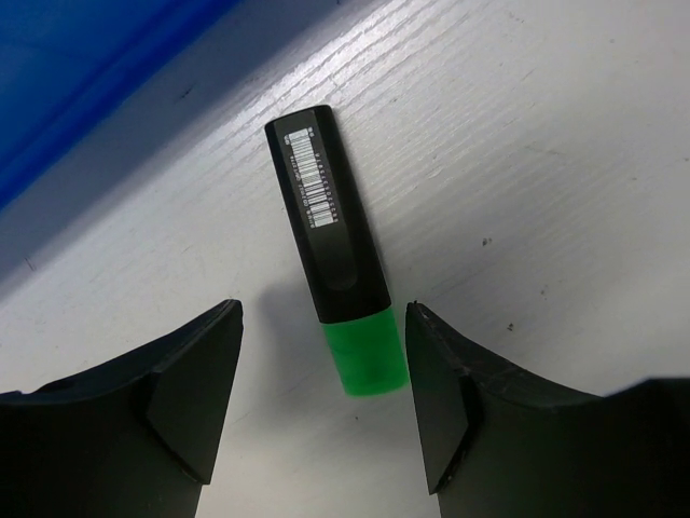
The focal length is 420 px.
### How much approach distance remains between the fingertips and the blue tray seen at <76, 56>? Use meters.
About 0.034 m along the axis.

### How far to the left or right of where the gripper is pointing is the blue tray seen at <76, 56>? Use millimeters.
Approximately 66 mm left.

